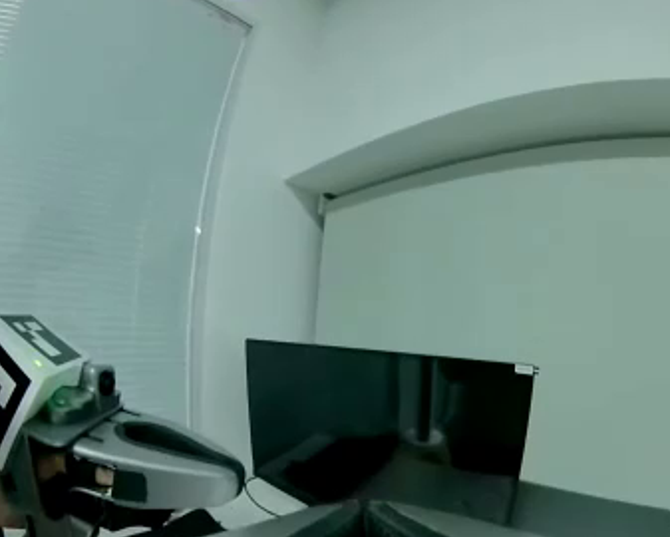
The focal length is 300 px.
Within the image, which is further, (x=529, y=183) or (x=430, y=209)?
(x=430, y=209)

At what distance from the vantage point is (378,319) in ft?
2.991

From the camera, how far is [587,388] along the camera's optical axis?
47.8cm

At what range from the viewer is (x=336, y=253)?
109.7 cm

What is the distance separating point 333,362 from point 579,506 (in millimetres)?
491

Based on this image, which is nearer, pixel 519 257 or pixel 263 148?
pixel 519 257

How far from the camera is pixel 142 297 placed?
0.786 m

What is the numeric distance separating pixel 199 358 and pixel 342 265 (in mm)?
559

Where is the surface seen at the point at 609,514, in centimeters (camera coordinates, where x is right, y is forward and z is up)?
(41.2, 24.1, -33.7)

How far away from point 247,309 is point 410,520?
960 millimetres

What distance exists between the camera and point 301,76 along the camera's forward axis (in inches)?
49.34

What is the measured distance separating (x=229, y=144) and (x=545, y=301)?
1.049 metres

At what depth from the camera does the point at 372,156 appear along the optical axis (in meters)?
0.931

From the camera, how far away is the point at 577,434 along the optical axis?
459 mm

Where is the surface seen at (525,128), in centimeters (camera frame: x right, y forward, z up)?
(46.5, 68.3, 37.9)

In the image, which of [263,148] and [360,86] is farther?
[263,148]

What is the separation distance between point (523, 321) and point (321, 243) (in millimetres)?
801

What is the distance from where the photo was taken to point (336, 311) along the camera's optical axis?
103.8 centimetres

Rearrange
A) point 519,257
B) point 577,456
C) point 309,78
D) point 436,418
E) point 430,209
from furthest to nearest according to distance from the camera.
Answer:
point 309,78 > point 430,209 > point 519,257 > point 577,456 > point 436,418

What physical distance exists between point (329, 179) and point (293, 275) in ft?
1.178

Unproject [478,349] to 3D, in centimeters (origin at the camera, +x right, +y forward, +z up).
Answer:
(35.5, 67.5, -18.7)

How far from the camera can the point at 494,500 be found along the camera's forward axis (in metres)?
0.302

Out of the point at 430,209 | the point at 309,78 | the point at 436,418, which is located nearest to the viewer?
the point at 436,418
